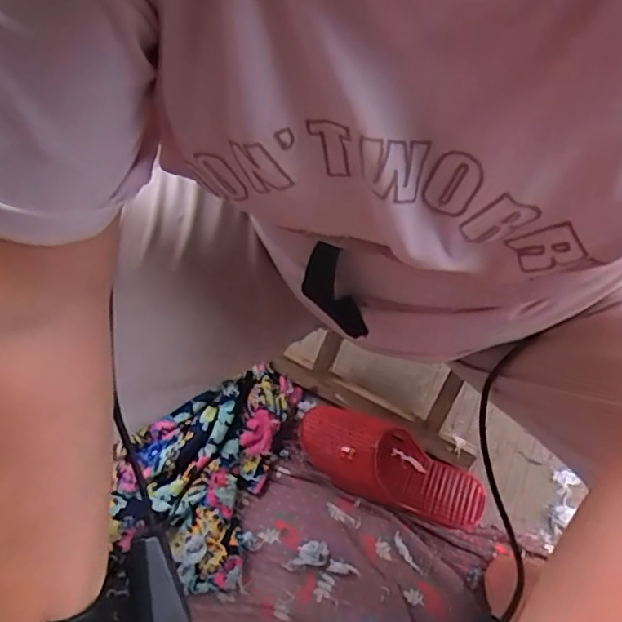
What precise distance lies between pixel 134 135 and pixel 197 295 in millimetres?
154

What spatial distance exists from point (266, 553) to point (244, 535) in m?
0.033

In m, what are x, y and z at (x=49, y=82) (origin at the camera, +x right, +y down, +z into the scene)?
(-0.101, -0.088, 0.227)

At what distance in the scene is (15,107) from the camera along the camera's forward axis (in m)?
0.228

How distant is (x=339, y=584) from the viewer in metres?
0.670

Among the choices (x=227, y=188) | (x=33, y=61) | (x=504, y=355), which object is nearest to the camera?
(x=33, y=61)

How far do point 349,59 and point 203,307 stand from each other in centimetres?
22.8

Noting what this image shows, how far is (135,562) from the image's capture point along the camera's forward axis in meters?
0.350

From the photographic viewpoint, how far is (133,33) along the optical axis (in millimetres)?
233

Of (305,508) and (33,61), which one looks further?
(305,508)

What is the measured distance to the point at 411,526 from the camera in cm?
70.2

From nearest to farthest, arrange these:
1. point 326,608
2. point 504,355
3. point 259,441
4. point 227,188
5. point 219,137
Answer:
point 219,137
point 227,188
point 504,355
point 326,608
point 259,441

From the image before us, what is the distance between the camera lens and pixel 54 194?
25.8 cm

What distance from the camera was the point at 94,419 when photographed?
31.7 centimetres

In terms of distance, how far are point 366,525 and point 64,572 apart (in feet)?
1.508

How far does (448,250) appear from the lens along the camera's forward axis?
0.924 ft

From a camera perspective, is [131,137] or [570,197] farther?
[131,137]

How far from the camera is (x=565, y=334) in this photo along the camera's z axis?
0.393 m

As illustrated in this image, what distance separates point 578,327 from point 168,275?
274 mm

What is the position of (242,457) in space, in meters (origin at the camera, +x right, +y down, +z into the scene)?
(-0.084, 0.180, 0.721)

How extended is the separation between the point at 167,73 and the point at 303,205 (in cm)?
8.4

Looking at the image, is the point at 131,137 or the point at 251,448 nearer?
the point at 131,137

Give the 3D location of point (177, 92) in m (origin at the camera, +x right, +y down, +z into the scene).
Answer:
(-0.058, -0.096, 0.257)
